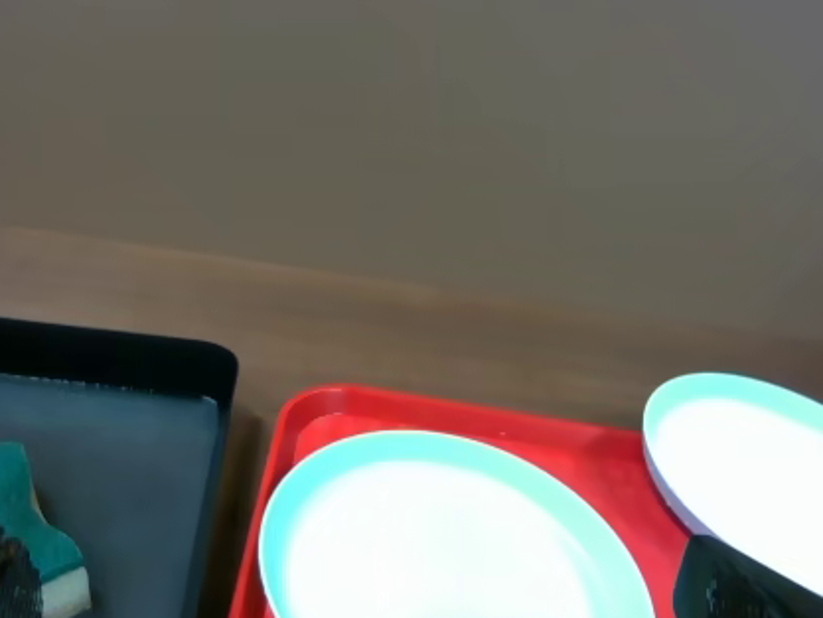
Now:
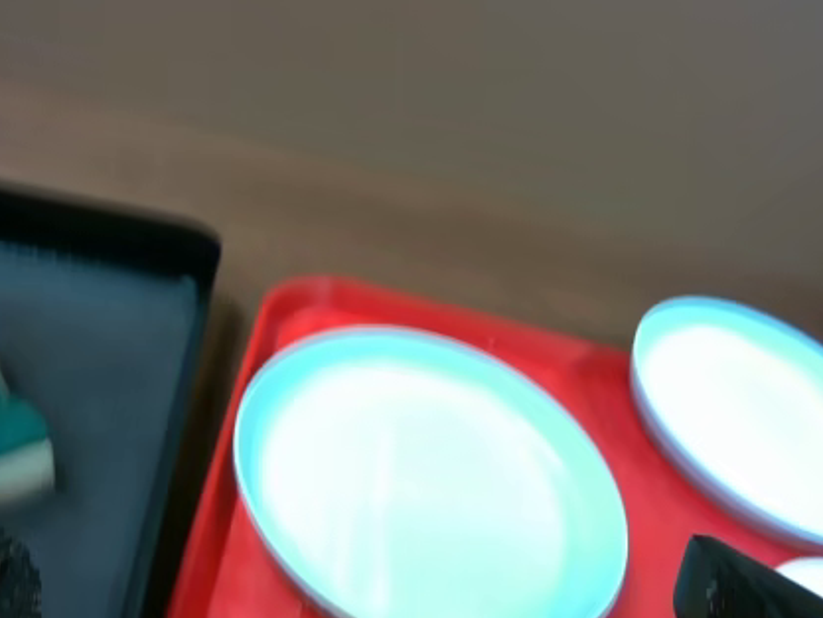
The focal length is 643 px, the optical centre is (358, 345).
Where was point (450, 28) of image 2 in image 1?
[438, 145]
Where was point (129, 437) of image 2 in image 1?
[158, 556]
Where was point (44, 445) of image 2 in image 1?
[79, 572]
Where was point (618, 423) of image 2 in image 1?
[638, 505]
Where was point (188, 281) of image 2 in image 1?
[208, 400]
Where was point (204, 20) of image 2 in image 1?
[213, 159]
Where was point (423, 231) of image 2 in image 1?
[430, 331]
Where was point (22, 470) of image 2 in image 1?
[60, 599]
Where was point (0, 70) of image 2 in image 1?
[33, 218]
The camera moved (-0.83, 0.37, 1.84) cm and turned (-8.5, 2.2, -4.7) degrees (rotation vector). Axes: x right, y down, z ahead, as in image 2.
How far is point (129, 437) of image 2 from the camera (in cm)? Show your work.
Match in image 1: (158, 556)
Lens distortion: small
Without the rotation = (158, 556) rotated by (8.5, -2.2, 4.7) degrees = (126, 439)
Shift in x = 126 − 129 = -3 px, too small to triangulate
Estimated depth ≈ 28.1 cm
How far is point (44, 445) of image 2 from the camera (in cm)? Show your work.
Match in image 1: (79, 572)
Lens distortion: small
Without the rotation = (79, 572) rotated by (8.5, -2.2, 4.7) degrees = (47, 449)
Shift in y = 449 − 445 = 4 px, too small to triangulate
Estimated depth ≈ 23.7 cm
